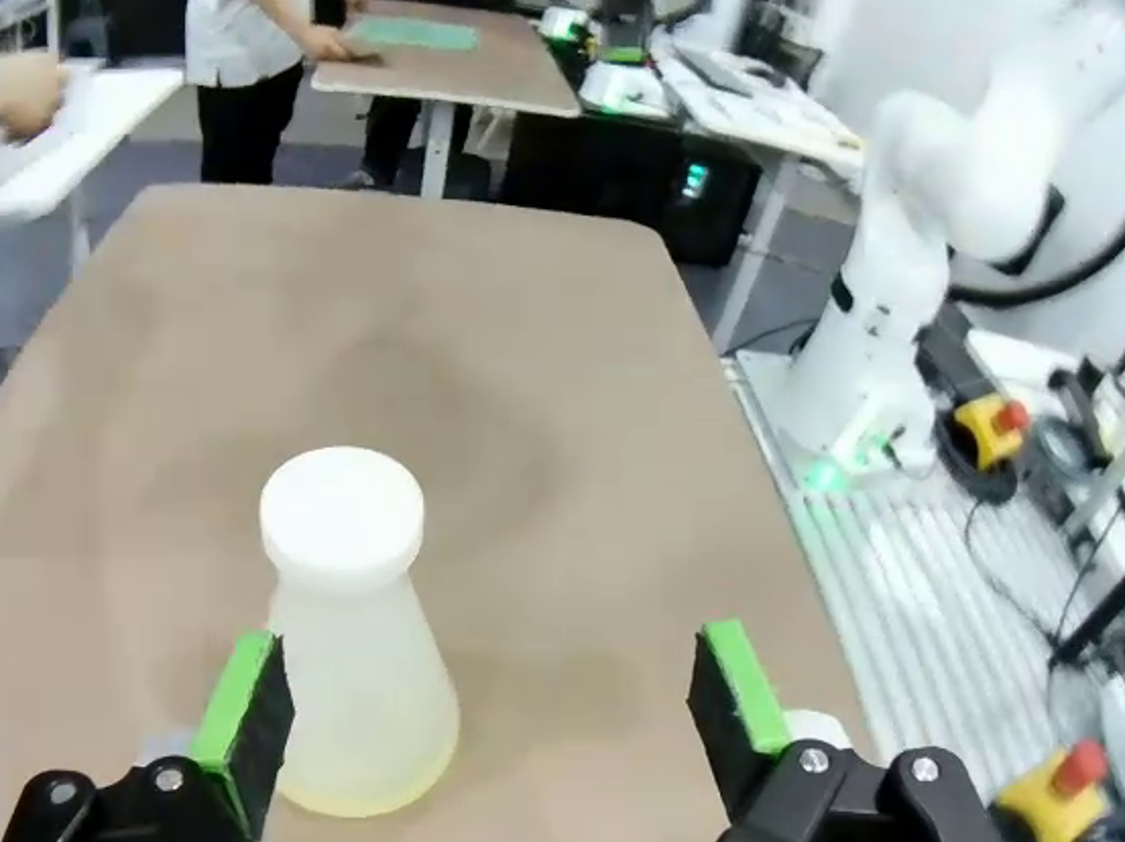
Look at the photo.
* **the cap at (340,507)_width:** 5.0 cm
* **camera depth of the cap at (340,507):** 22.9 cm
